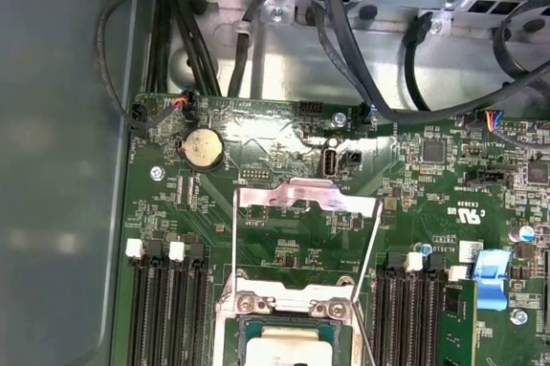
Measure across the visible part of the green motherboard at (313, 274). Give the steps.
Real span: about 22.4 cm
Edges: (118, 273), (546, 277)
Span in pixels = sqrt((546 - 118)^2 + (277 - 273)^2) = 428 px
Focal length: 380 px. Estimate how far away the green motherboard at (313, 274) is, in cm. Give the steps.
Distance from the camera = focal length * real span / span in pixels = 380 * 22.4 / 428 = 19.9 cm
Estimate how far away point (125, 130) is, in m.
0.197
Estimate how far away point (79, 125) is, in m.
0.150
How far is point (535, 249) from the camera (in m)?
0.199
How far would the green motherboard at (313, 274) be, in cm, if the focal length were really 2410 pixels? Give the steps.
Distance from the camera = focal length * real span / span in pixels = 2410 * 22.4 / 428 = 126.1 cm
